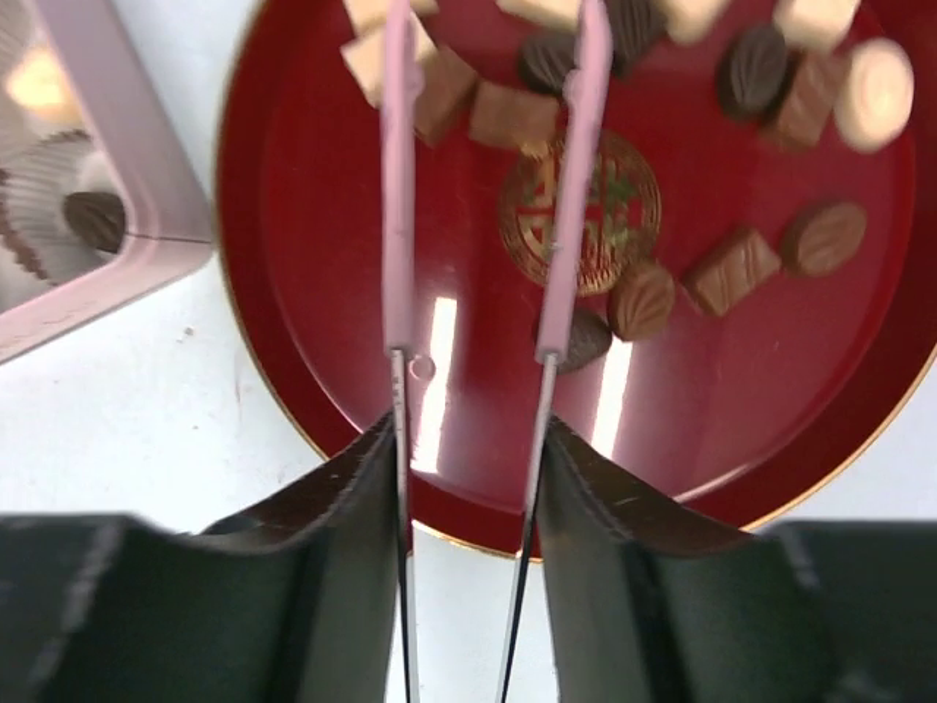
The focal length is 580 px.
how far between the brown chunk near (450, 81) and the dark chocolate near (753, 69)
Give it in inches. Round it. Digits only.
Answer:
5
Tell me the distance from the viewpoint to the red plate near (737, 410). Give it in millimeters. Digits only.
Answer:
254
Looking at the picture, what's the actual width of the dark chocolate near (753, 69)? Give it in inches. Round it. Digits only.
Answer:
1
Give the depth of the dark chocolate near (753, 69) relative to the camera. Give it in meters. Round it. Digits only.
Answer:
0.22
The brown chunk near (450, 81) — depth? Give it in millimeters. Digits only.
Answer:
227
